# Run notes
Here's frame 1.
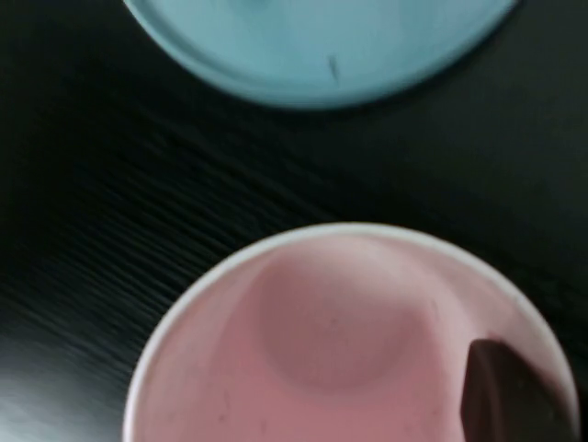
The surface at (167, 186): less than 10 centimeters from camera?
no

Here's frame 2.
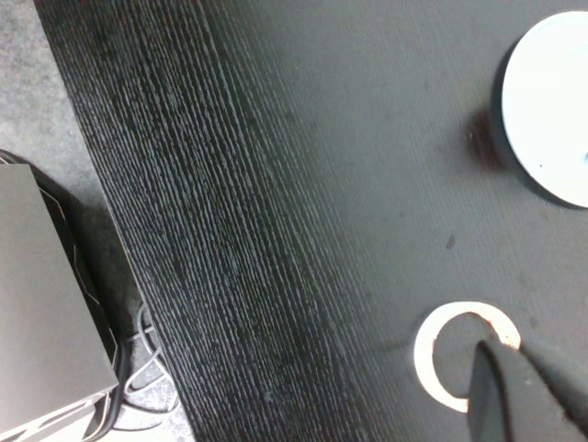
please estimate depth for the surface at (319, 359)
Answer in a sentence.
It's about 46 centimeters away.

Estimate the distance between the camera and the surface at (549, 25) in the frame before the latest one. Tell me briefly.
22 centimeters from the camera.

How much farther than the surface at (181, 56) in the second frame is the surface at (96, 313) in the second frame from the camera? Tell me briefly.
Just about 76 centimeters.

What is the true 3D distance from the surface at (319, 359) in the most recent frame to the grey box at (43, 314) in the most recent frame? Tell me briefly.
Estimated: 75 centimeters.

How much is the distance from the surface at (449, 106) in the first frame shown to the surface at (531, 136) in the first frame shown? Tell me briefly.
Approximately 3 centimeters.

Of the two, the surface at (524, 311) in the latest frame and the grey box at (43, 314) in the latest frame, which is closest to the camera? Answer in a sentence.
That's the surface at (524, 311) in the latest frame.

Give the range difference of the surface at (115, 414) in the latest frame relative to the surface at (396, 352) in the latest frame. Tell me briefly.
About 75 centimeters further away.

